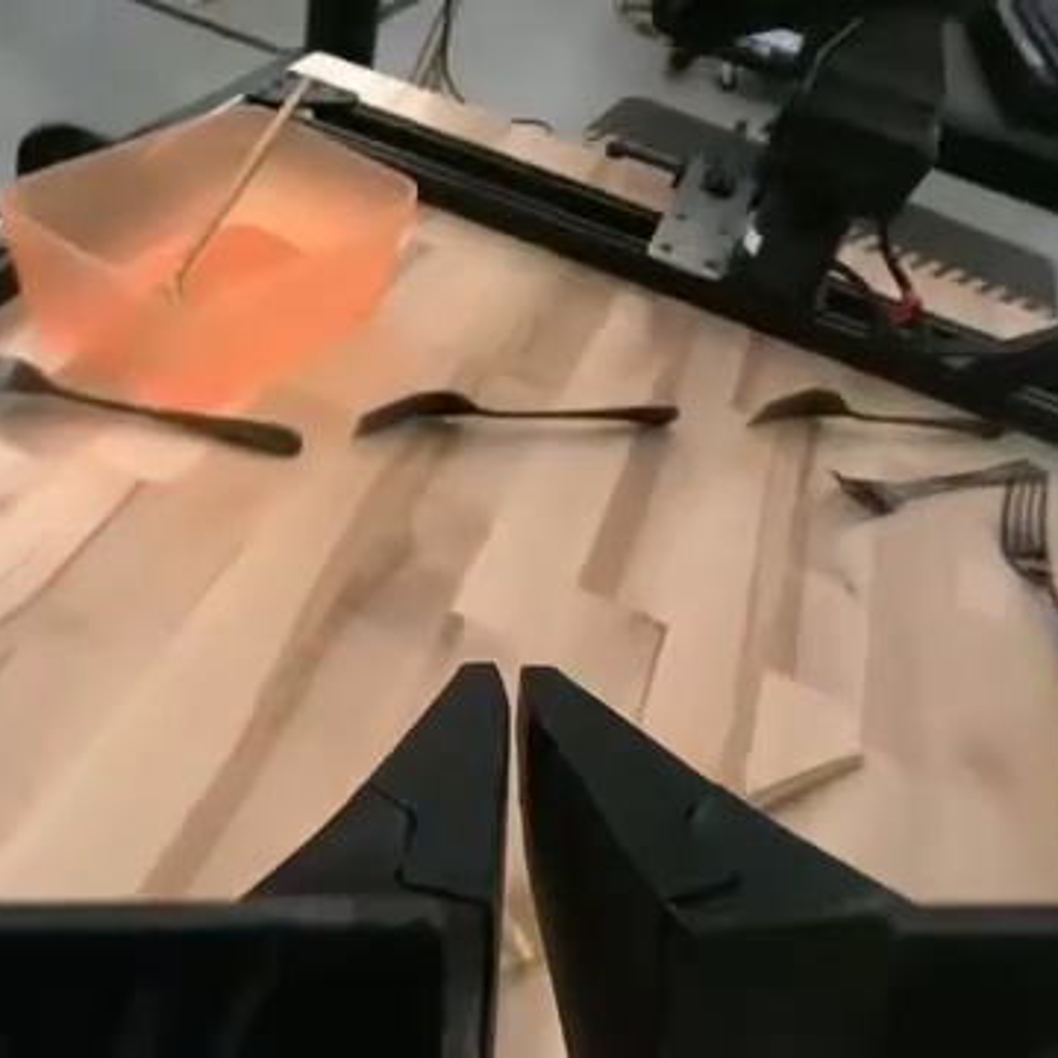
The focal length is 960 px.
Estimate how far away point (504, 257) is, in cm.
60.6
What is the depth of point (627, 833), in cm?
6.7
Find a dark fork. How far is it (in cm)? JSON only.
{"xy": [1027, 495], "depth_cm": 53.2}
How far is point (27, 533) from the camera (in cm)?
37.8
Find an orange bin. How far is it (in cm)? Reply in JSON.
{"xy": [107, 216], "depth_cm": 47.8}
